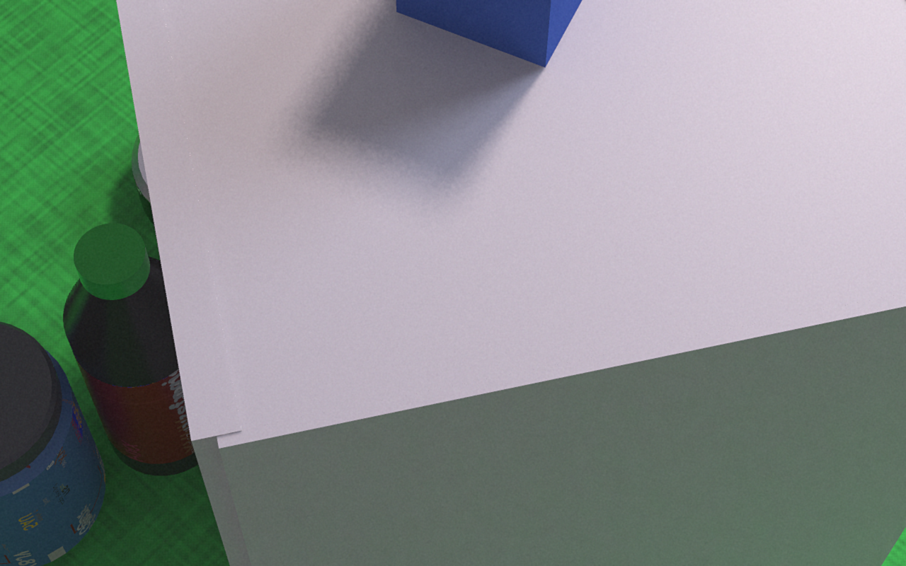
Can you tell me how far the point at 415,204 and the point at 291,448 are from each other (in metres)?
0.078

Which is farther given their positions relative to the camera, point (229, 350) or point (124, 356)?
point (124, 356)

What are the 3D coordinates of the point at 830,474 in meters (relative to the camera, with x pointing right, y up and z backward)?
(0.125, -0.064, -0.566)

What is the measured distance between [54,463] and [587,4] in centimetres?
35.9

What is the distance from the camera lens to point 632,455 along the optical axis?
1.681 ft

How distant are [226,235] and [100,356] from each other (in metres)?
0.284

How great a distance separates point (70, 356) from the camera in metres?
0.876

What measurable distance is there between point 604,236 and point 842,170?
73 mm

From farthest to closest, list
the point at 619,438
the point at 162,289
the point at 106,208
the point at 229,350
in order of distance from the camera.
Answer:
1. the point at 106,208
2. the point at 162,289
3. the point at 619,438
4. the point at 229,350

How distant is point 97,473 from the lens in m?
0.814

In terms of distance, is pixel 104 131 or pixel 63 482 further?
pixel 104 131

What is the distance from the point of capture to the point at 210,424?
17.57 inches

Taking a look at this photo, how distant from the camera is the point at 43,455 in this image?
746 millimetres

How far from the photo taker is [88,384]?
779mm

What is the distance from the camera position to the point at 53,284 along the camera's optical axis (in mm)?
898

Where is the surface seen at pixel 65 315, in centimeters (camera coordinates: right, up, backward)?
(-17.1, -1.4, -75.3)

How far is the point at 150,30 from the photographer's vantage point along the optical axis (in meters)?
0.510
